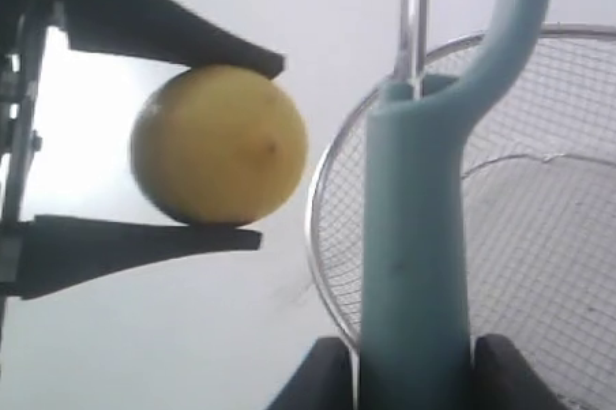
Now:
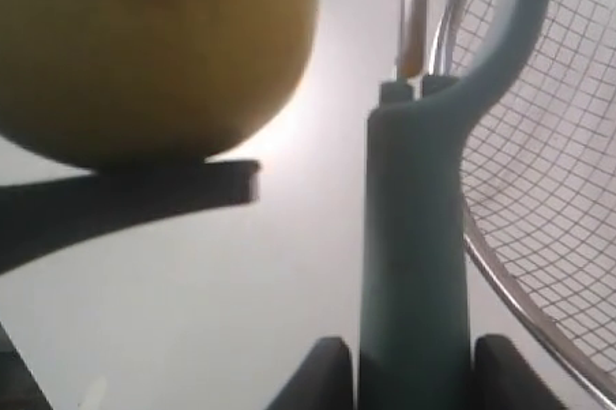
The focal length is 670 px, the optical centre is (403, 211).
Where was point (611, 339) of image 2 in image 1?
hidden
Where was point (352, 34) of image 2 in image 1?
hidden
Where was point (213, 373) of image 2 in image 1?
[71, 384]
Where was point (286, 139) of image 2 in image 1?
hidden
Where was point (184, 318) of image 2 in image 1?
[46, 336]
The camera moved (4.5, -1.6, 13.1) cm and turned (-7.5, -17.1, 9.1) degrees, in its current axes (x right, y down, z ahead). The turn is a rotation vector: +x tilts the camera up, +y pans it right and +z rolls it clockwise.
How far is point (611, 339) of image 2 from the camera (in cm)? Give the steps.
In image 1: hidden, so can't triangulate
Depth by eye ≈ 23.4 cm
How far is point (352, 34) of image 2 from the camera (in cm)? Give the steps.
In image 1: hidden, so can't triangulate
Depth by eye ≈ 36.6 cm
